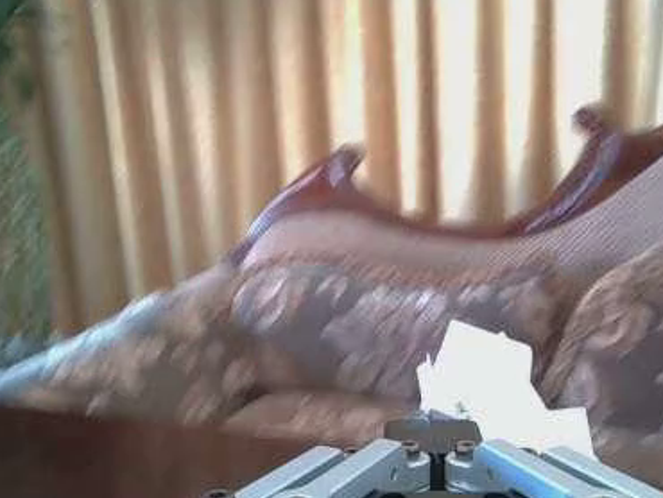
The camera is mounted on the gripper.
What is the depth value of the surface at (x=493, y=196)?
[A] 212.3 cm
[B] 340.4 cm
[A] 212.3 cm
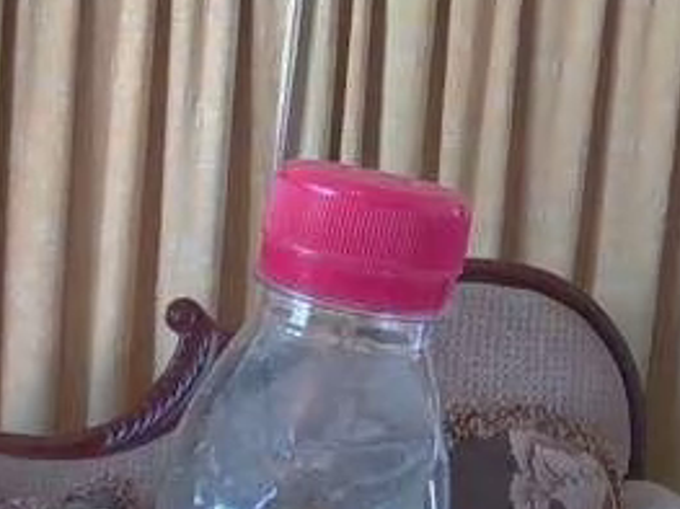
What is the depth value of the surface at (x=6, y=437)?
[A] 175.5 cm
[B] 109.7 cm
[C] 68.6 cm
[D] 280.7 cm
[A] 175.5 cm
